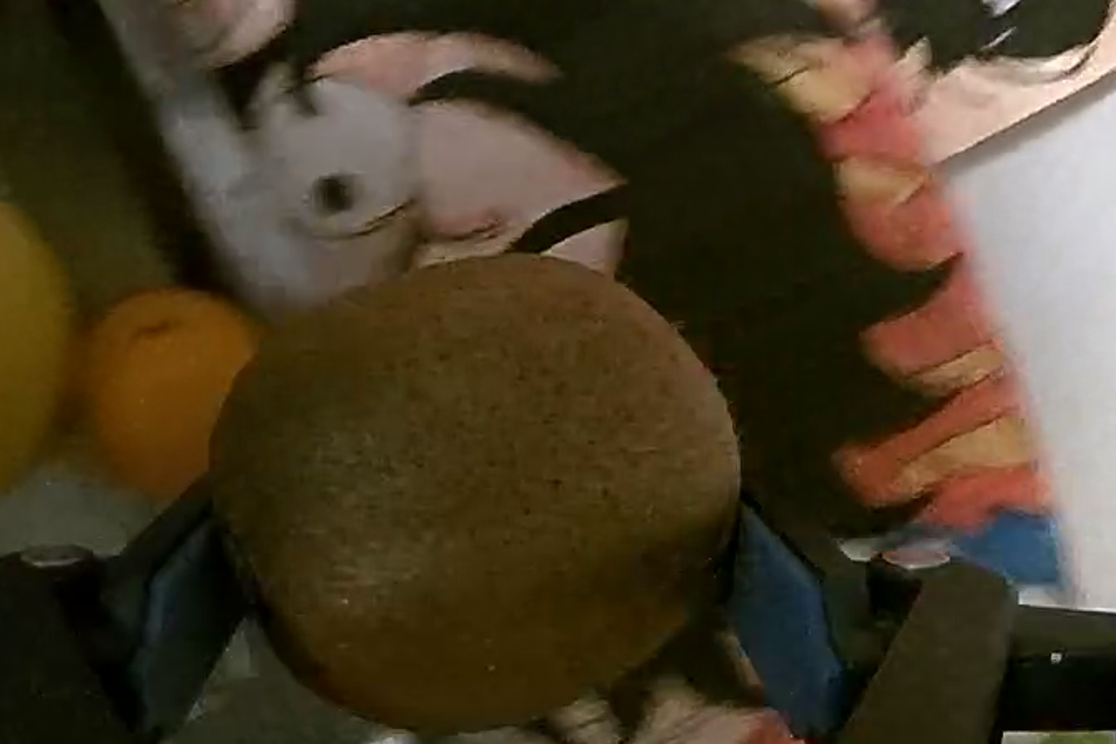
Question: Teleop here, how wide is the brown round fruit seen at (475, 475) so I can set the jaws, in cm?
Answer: Just about 5.1 centimetres.

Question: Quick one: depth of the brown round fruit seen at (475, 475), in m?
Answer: Somewhere near 0.116 metres.

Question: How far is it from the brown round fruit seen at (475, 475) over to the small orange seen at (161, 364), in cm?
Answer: Just about 8.8 centimetres.

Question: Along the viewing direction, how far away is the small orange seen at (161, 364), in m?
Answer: It's about 0.188 metres away.

